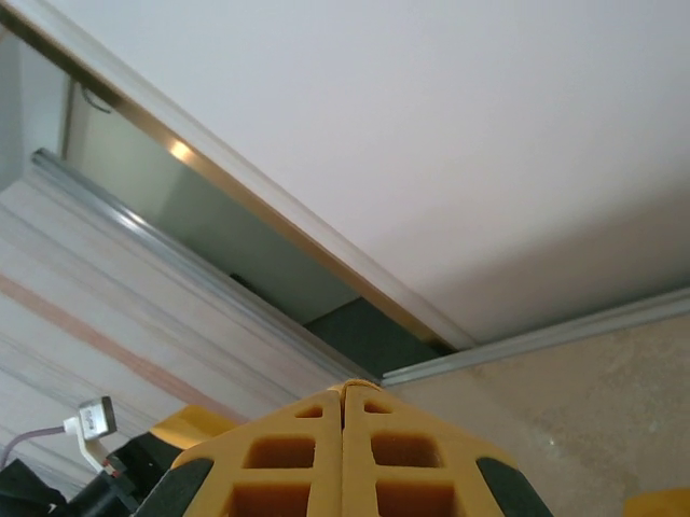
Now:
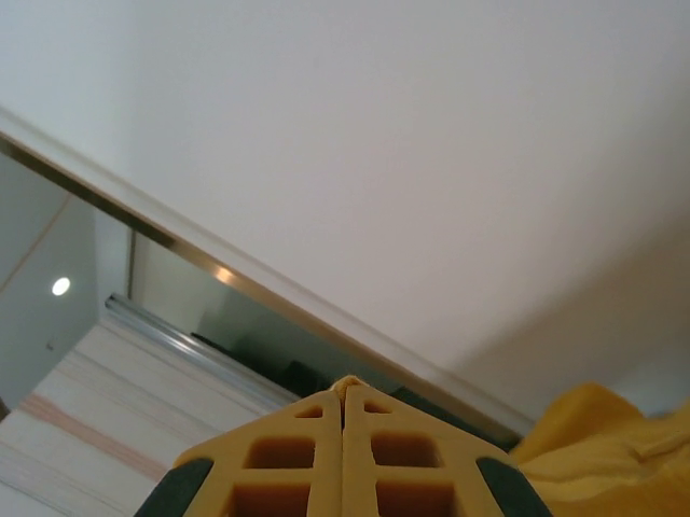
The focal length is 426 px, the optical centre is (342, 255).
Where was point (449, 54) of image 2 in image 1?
out of view
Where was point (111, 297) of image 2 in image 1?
[39, 152]
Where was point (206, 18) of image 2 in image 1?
out of view
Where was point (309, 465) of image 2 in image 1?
on the gripper
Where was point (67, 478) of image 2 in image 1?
out of view
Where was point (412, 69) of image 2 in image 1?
out of view
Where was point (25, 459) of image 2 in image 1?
out of view
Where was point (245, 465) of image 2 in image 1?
on the gripper
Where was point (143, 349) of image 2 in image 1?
[75, 214]
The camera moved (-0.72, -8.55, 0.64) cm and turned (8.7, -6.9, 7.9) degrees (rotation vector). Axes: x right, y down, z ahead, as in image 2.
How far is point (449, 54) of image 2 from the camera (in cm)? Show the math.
Match in image 1: out of view, so can't triangulate
Depth by eye ≈ 46.3 cm
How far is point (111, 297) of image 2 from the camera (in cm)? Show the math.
Match in image 1: (39, 152)
Lens distortion: small
Without the rotation = (39, 152) rotated by (-8.7, 6.9, -7.9) degrees = (109, 259)
Shift in y = 259 − 297 = -38 px
Pixels from centre = 259 − 255 = 4 px
Depth = (focal length × move down − pixels from centre × move ahead) / shift = (426 × (-8.55) − 4 × 0.64) / (-38) = (-3642.3 − 2.56) / (-38) = -3644.86 / (-38) = 95.9 cm
